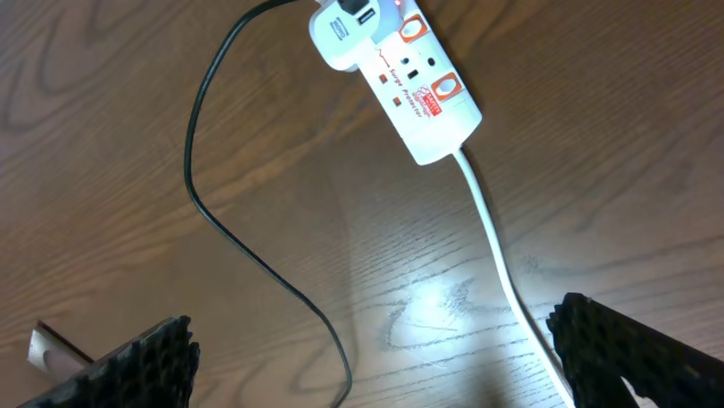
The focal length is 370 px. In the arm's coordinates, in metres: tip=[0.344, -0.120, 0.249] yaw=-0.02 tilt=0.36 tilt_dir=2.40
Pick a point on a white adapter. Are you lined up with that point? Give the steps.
White adapter: pixel (373, 35)
Spot straight below the gripper: (436, 187)
Offset right in the picture ≈ -0.045 m
Offset up in the picture ≈ 0.122 m
Picture right, in the arm's axes = (cos(yaw), sin(yaw)) = (cos(-0.02), sin(-0.02)) = (1.000, -0.020)
Picture up, in the arm's axes = (-sin(yaw), cos(yaw)) = (0.020, 1.000)
Move = offset right × picture right + offset up × picture up = -0.045 × (1.000, -0.020) + 0.122 × (0.020, 1.000) = (-0.043, 0.123) m
Goal = tip + move = (0.344, -0.120) + (-0.043, 0.123) = (0.301, 0.003) m
Distance to move = √((-0.043)² + 0.123²) = 0.130 m
Lined up (within 0.02 m)? 0.130 ≥ 0.02, so no
